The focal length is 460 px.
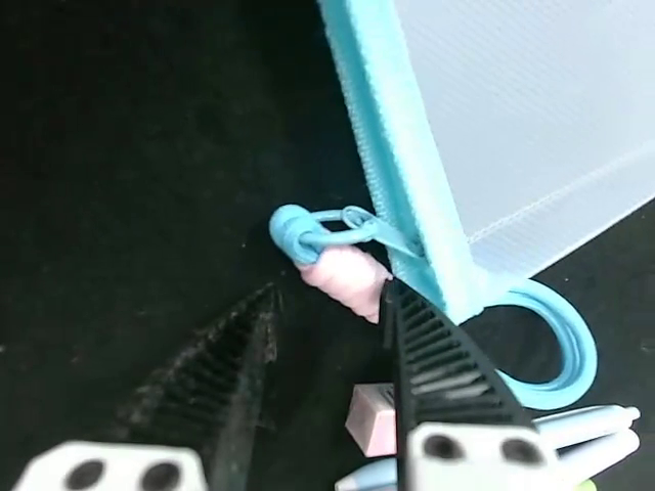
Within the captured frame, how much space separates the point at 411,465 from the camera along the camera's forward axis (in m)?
0.074

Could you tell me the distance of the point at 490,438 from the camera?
3.05 inches

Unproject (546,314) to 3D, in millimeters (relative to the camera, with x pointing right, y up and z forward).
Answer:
(77, -26, 160)

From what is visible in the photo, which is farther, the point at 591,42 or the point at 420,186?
the point at 591,42

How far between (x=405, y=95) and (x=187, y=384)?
0.244ft

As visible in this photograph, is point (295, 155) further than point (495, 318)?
No

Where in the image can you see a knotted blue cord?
[308,228]

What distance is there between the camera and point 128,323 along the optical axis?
118 millimetres

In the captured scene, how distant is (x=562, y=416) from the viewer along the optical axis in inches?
7.82

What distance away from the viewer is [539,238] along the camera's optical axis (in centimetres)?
15.4

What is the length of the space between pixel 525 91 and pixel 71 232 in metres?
0.138

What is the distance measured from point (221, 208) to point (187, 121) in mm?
23

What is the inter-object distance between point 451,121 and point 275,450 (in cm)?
11.5

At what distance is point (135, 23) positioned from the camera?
10.2 centimetres

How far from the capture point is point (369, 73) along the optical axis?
95 mm

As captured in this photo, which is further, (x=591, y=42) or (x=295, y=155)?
(x=591, y=42)

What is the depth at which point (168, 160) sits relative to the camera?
112 mm

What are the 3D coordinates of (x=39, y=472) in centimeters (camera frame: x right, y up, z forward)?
(-4.3, -3.5, 7.0)

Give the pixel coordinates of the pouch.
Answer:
(512,114)

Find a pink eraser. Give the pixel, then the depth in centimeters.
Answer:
(370, 417), 14.0 centimeters
